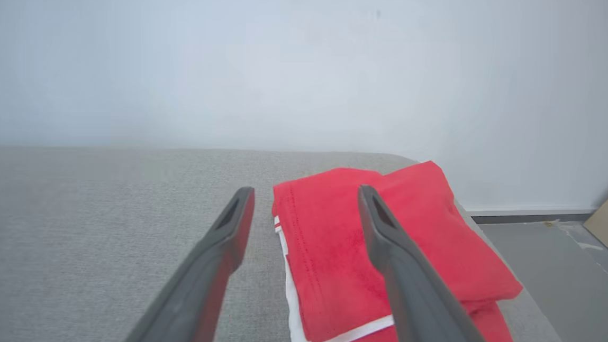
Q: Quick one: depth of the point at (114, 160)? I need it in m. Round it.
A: It's roughly 0.38 m from the lens.
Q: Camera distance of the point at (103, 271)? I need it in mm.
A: Close to 227 mm.
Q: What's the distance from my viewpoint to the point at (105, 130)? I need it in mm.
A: About 532 mm.
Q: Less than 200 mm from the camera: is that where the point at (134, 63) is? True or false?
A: False.
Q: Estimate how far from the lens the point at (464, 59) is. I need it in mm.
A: Estimated at 497 mm.
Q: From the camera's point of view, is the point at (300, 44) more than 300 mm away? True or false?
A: True.
